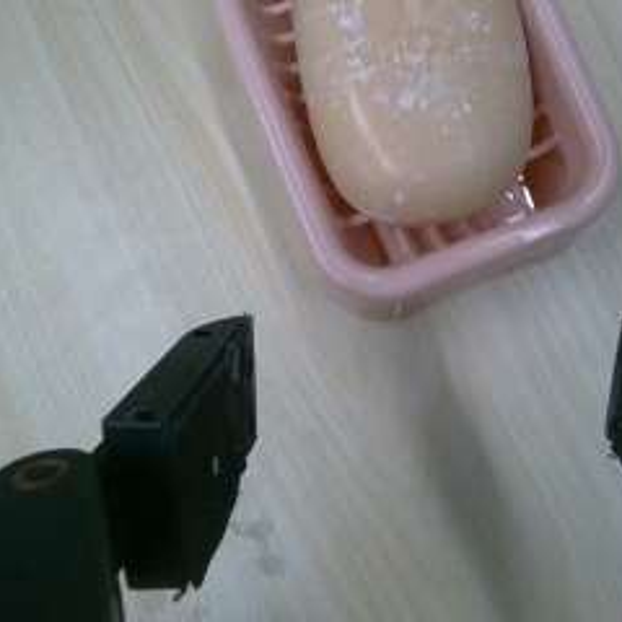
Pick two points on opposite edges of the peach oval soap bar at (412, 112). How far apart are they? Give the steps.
True size ≈ 5.5 cm
Opposite edges: (309, 112), (529, 112)
Size in the image = 529 - 309 = 220 px
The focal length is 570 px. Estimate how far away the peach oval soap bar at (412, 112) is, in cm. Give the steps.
Depth = focal length * true size / size in the image = 570 * 5.5 / 220 = 14.2 cm
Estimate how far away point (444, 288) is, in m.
0.150
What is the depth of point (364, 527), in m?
0.166
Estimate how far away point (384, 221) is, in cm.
14.6
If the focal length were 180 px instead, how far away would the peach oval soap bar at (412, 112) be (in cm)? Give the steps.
Depth = focal length * true size / size in the image = 180 * 5.5 / 220 = 4.5 cm
